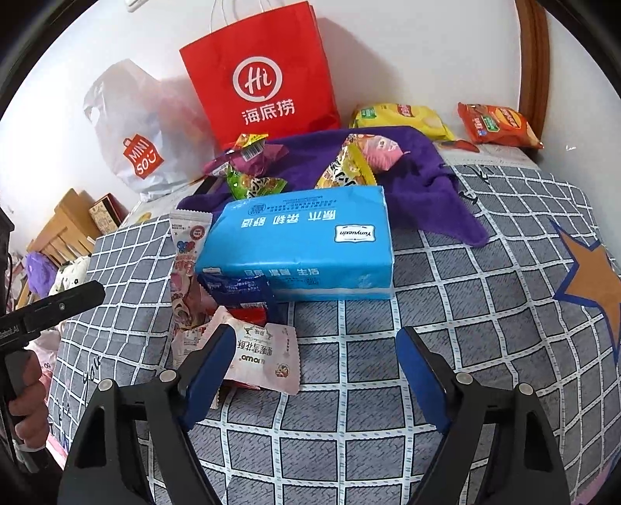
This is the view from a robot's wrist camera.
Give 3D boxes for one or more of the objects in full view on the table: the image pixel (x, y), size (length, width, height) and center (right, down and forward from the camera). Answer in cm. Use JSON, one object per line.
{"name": "blue tissue pack", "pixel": [332, 243], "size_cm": [14.7, 7.7, 5.8], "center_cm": [-1.1, -0.2, 20.0]}

